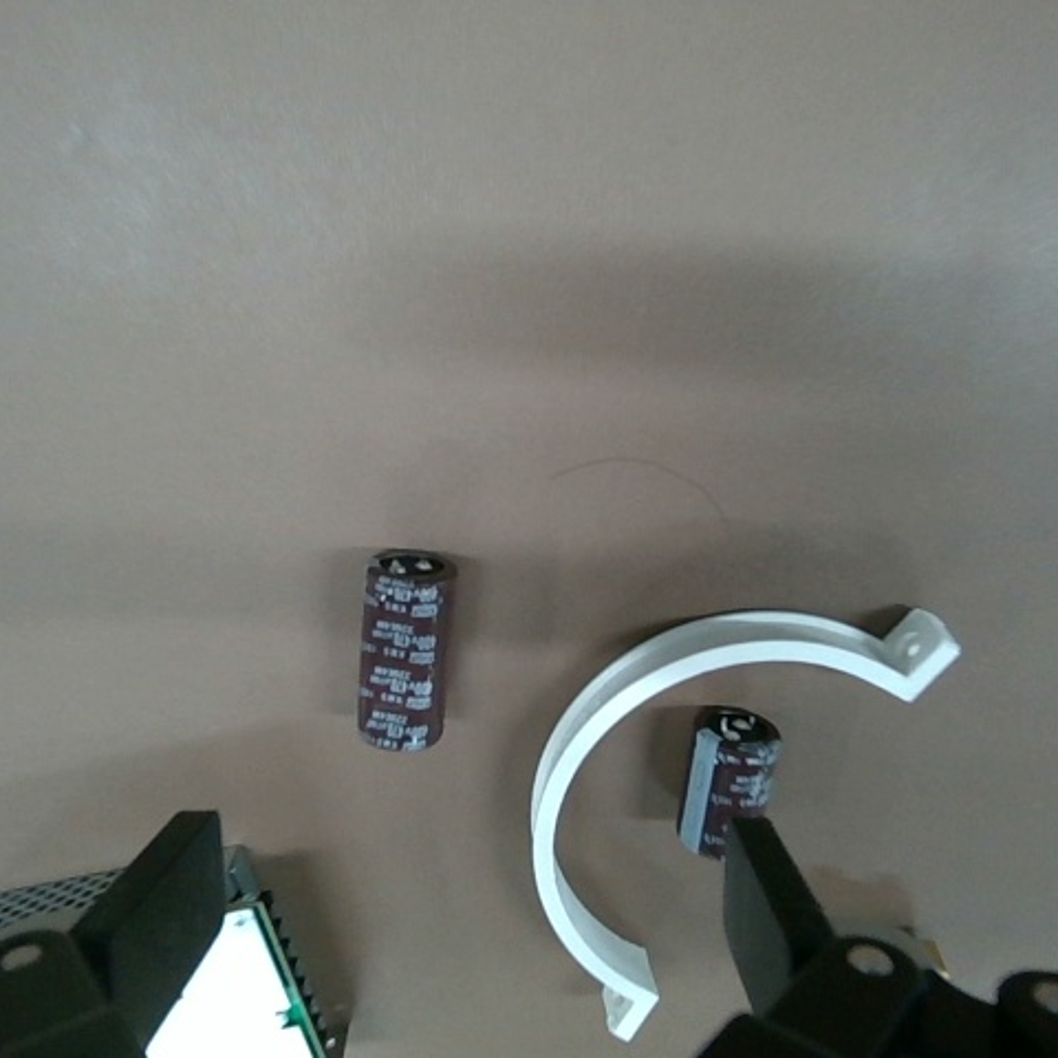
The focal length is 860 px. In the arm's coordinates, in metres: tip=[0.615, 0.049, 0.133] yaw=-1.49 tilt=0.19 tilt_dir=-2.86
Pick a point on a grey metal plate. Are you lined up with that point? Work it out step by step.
Grey metal plate: pixel (236, 981)
Going straight down, the gripper lands at: (481, 609)
Offset right in the image ≈ -0.090 m
Offset up in the image ≈ -0.122 m
Image right, in the arm's axes = (cos(yaw), sin(yaw)) = (cos(-1.49), sin(-1.49)) = (0.081, -0.997)
Image up, in the arm's axes = (-sin(yaw), cos(yaw)) = (0.997, 0.081)
Move = offset right * image right + offset up * image up = -0.090 * (0.081, -0.997) + (-0.122) * (0.997, 0.081) = (-0.129, 0.080) m
Target = tip + move = (0.615, 0.049) + (-0.129, 0.080) = (0.486, 0.129) m
Distance to move = sqrt((-0.129)^2 + 0.080^2) = 0.152 m
Lined up (within 0.02 m)? 0.152 >= 0.02, so no
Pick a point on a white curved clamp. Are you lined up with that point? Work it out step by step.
White curved clamp: pixel (576, 728)
Going straight down, the gripper lands at: (481, 609)
Offset right in the image ≈ 0.031 m
Offset up in the image ≈ -0.038 m
Image right, in the arm's axes = (cos(yaw), sin(yaw)) = (cos(-1.49), sin(-1.49)) = (0.081, -0.997)
Image up, in the arm's axes = (-sin(yaw), cos(yaw)) = (0.997, 0.081)
Move = offset right * image right + offset up * image up = 0.031 * (0.081, -0.997) + (-0.038) * (0.997, 0.081) = (-0.035, -0.034) m
Target = tip + move = (0.615, 0.049) + (-0.035, -0.034) = (0.580, 0.015) m
Distance to move = sqrt((-0.035)^2 + (-0.034)^2) = 0.049 m
Lined up (within 0.02 m)? 0.049 >= 0.02, so no
